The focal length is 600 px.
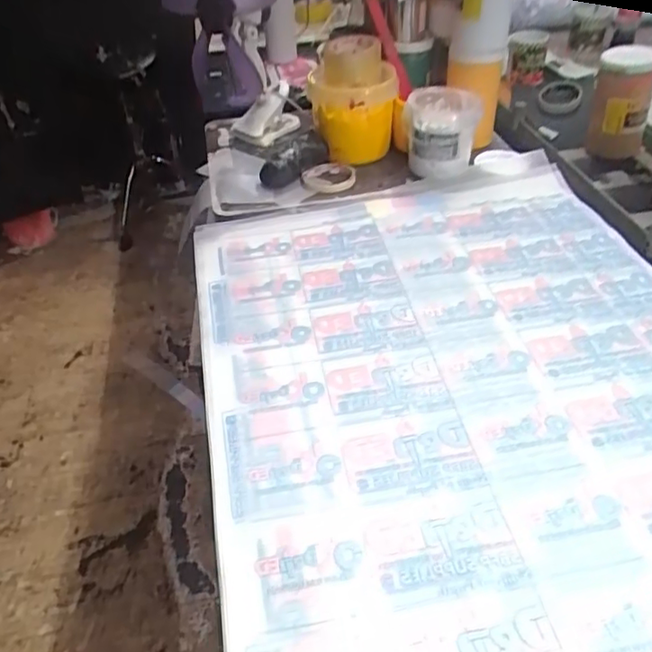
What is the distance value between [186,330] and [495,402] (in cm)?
161.6

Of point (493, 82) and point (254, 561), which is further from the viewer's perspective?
point (493, 82)

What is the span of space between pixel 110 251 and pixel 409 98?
166.8 centimetres

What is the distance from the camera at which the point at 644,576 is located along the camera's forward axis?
1.643ft

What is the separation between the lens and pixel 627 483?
0.569 metres

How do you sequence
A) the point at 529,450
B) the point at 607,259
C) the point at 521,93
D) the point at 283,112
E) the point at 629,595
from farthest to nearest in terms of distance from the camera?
the point at 521,93 → the point at 283,112 → the point at 607,259 → the point at 529,450 → the point at 629,595

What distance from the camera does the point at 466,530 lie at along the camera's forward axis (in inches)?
21.16

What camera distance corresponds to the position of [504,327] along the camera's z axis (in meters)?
0.749

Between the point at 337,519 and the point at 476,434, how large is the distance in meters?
0.174

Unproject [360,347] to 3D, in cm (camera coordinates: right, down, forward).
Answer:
(4.2, 2.6, 73.3)

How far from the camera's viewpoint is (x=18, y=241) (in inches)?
95.16

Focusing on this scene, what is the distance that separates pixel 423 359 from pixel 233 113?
854 mm

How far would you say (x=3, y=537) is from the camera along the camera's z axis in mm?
1483

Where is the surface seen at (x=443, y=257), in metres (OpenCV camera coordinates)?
(0.169, -0.099, 0.863)

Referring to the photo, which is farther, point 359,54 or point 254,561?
point 359,54

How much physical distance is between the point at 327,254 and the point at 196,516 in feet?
2.938

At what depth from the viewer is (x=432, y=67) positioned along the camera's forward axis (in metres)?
1.134

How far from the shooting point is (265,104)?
3.807ft

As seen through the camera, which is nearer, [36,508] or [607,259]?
[607,259]

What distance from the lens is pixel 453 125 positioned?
980mm

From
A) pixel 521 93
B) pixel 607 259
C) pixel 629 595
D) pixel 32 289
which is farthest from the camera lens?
pixel 32 289

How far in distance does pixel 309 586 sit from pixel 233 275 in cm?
46.9

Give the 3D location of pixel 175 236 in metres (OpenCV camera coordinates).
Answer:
(-0.703, -0.418, 2.798)
